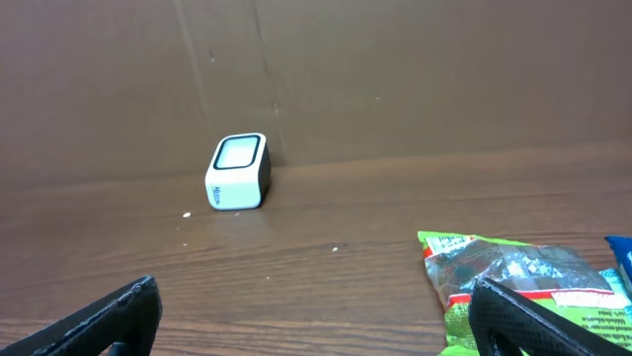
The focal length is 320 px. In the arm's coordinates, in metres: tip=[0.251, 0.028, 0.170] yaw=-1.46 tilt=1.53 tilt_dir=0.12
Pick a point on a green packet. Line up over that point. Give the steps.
Green packet: pixel (545, 272)
Going straight down, the gripper lands: below the image
Gap right in the image ≈ 0.168 m
Gap up in the image ≈ 0.125 m
Image right, in the arm's axes = (cos(yaw), sin(yaw)) = (cos(-1.46), sin(-1.46)) = (0.111, -0.994)
Image up, in the arm's axes = (-sin(yaw), cos(yaw)) = (0.994, 0.111)
Move = gap right × image right + gap up × image up = 0.168 × (0.111, -0.994) + 0.125 × (0.994, 0.111) = (0.143, -0.153) m
Target = tip + move = (0.251, 0.028) + (0.143, -0.153) = (0.394, -0.125) m
Distance to move = √(0.143² + (-0.153)²) = 0.209 m
Lined up before moving (within 0.02 m)? 0.209 ≥ 0.02, so no
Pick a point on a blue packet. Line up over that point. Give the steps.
Blue packet: pixel (619, 242)
Going straight down, the gripper lands: below the image
Gap right in the image ≈ 0.242 m
Gap up in the image ≈ 0.149 m
Image right, in the arm's axes = (cos(yaw), sin(yaw)) = (cos(-1.46), sin(-1.46)) = (0.111, -0.994)
Image up, in the arm's axes = (-sin(yaw), cos(yaw)) = (0.994, 0.111)
Move = gap right × image right + gap up × image up = 0.242 × (0.111, -0.994) + 0.149 × (0.994, 0.111) = (0.175, -0.224) m
Target = tip + move = (0.251, 0.028) + (0.175, -0.224) = (0.426, -0.196) m
Distance to move = √(0.175² + (-0.224)²) = 0.284 m
Lined up before moving (within 0.02 m)? 0.284 ≥ 0.02, so no
